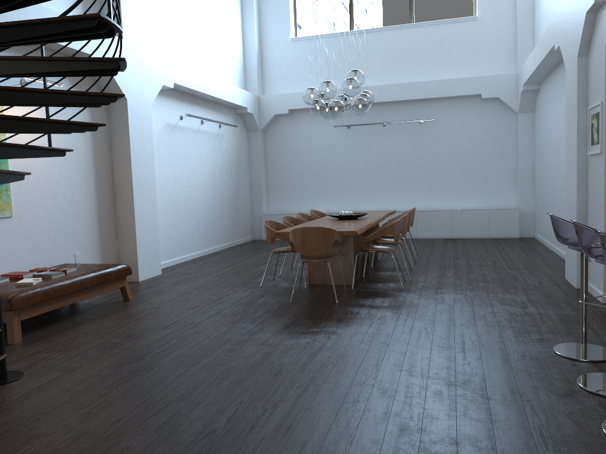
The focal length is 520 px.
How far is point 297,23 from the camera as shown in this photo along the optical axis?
12.4m

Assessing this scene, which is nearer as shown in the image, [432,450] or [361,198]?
[432,450]

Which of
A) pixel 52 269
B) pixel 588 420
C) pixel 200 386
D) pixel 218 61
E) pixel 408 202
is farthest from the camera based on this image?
pixel 408 202

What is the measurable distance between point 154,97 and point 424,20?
6708 mm

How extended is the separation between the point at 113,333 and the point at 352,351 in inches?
88.0

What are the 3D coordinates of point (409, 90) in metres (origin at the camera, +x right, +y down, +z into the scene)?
(2.27, -2.91, 11.20)

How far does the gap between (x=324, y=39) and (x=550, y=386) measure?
10.2 metres

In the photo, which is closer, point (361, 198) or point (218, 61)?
point (218, 61)

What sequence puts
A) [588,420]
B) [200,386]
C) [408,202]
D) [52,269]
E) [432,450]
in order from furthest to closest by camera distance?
[408,202] > [52,269] > [200,386] > [588,420] > [432,450]

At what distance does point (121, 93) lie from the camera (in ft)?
23.4

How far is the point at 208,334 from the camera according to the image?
4.64 meters

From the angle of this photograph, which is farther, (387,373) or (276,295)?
(276,295)

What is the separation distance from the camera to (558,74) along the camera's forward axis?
8202 millimetres

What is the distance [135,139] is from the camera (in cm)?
739

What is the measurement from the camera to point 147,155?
7681 mm

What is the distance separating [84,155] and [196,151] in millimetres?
3165

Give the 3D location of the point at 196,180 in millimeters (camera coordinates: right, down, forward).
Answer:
(-1981, -866, 9787)

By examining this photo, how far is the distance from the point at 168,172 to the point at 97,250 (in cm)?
223

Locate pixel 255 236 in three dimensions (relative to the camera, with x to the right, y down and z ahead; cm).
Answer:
(-113, 23, 1246)

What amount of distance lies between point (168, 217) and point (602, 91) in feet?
21.2

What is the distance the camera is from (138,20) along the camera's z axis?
7.51 m

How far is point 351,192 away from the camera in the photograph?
39.5 feet

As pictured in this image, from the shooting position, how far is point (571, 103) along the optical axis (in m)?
5.99
